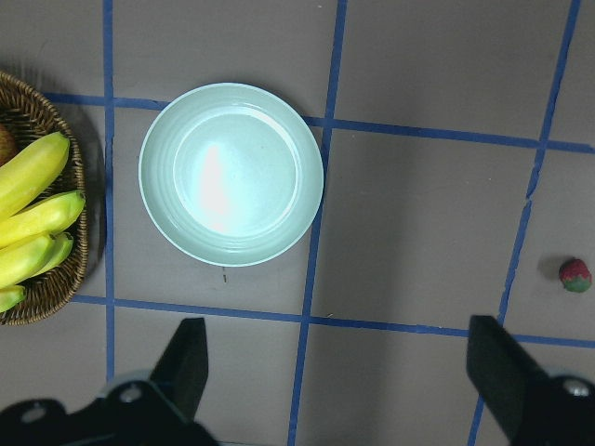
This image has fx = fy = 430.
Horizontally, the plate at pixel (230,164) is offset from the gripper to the left.
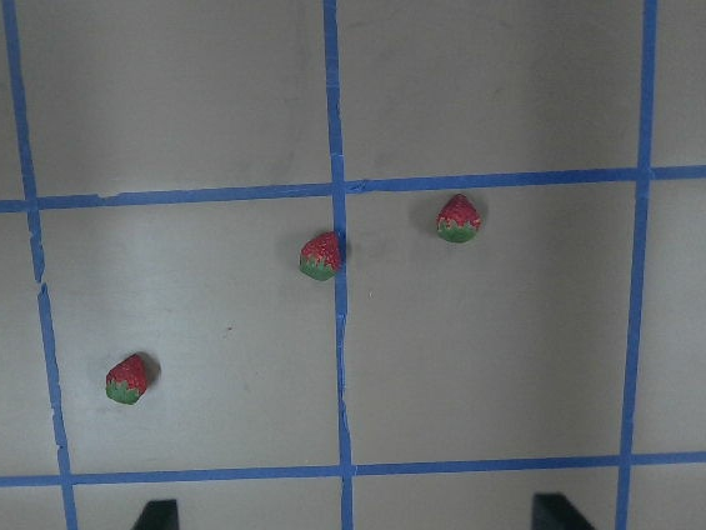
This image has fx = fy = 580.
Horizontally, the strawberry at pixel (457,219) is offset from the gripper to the right.
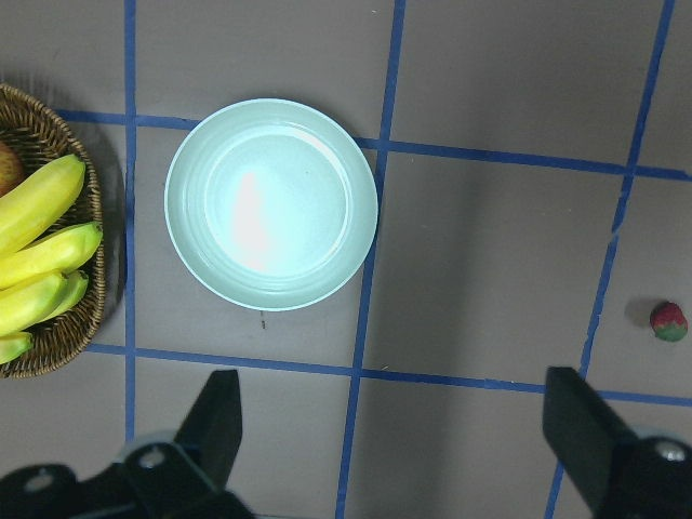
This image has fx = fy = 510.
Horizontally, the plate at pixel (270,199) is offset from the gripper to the left.
